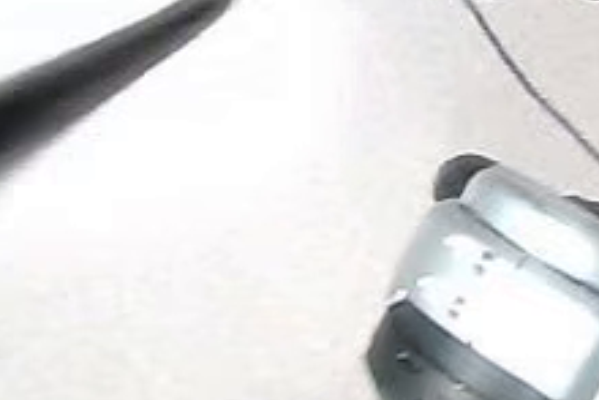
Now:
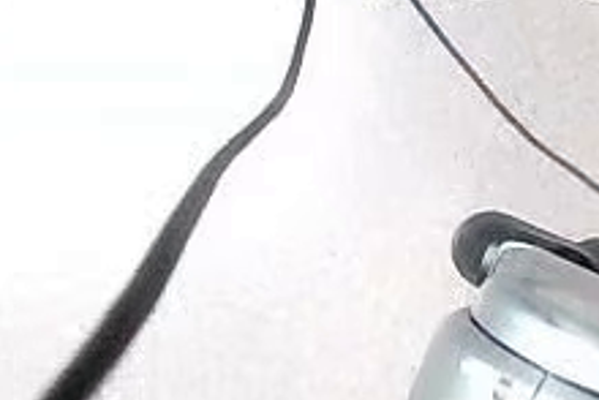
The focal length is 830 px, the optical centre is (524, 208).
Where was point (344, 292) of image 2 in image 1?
[320, 216]
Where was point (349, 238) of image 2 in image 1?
[331, 163]
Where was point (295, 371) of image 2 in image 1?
[263, 289]
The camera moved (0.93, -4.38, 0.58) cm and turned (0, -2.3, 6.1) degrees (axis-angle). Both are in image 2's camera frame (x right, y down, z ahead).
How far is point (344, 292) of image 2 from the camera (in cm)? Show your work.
In image 1: (320, 216)
Lens distortion: small
With the camera's turn undone = (320, 216) rotated by (0, 2.3, -6.1) degrees = (357, 236)
Disparity in y = 236 - 292 = -56 px
Pixels from centre = 236 - 208 = 28 px
Depth = (focal length * move down - pixels from centre * move ahead) / disparity = (830 * (-4.38) - 28 * 0.58) / (-56) = (-3635.4 - 16.24) / (-56) = -3651.64 / (-56) = 65.2 cm
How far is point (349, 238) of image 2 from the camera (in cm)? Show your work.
In image 1: (331, 163)
Lens distortion: small
With the camera's turn undone = (331, 163) rotated by (0, 2.3, -6.1) degrees = (362, 182)
Disparity in y = 182 - 238 = -56 px
Pixels from centre = 182 - 208 = -26 px
Depth = (focal length * move down - pixels from centre * move ahead) / disparity = (830 * (-4.38) - (-26) * 0.58) / (-56) = (-3635.4 - (-15.08)) / (-56) = -3620.32 / (-56) = 64.6 cm
